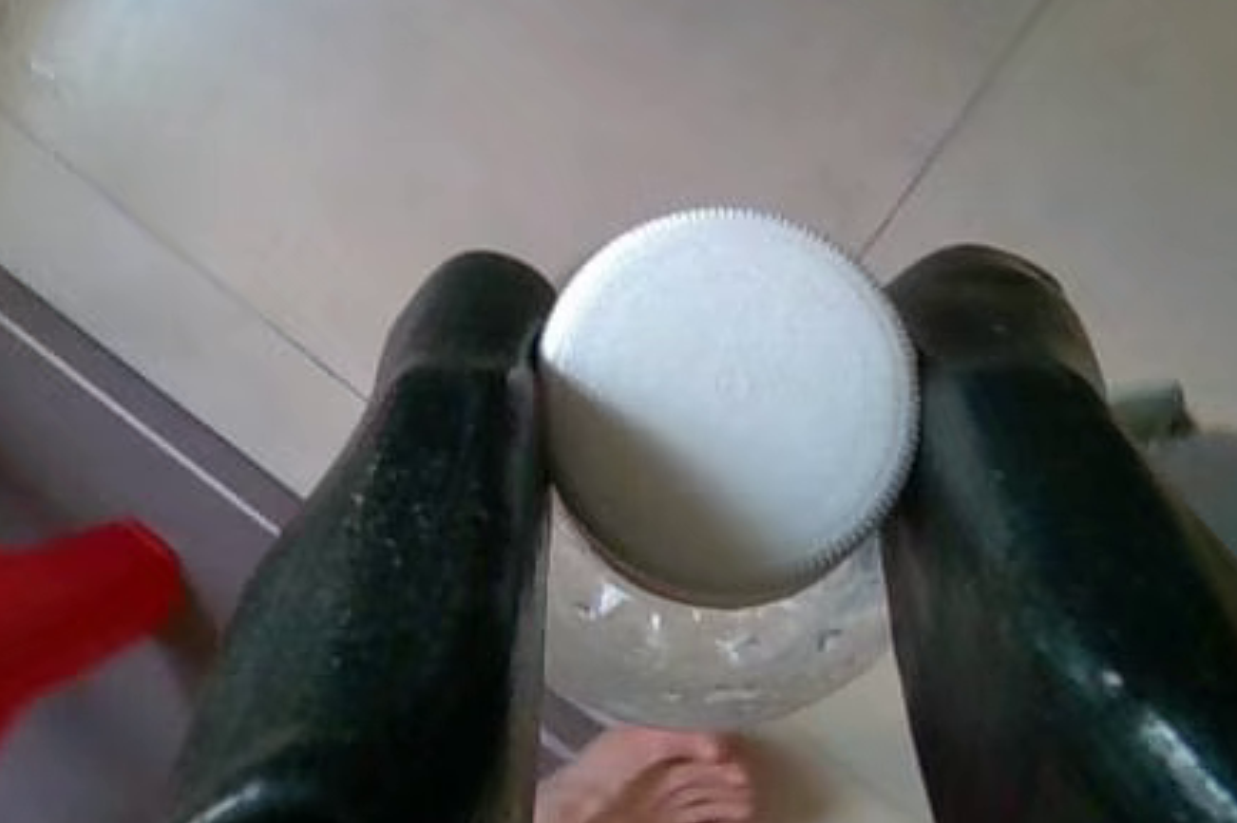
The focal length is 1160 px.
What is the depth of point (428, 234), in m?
0.69
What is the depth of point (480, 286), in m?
0.09
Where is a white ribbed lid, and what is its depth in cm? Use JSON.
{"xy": [728, 365], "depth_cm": 8.0}
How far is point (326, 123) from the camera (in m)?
0.71
